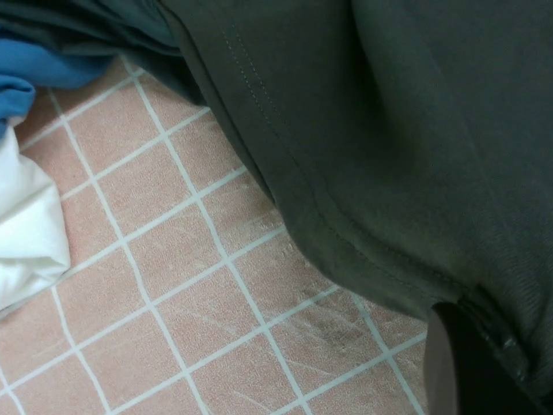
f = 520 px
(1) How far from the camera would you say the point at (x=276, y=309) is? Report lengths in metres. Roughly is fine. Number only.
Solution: 0.27
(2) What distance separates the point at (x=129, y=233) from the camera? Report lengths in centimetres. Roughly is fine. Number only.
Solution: 29
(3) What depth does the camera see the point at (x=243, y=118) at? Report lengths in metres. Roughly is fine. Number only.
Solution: 0.21
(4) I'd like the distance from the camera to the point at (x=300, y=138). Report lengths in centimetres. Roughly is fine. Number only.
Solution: 20
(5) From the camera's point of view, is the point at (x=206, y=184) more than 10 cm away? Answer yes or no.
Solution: yes
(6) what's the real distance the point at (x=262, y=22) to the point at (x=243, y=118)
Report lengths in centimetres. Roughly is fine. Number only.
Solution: 4
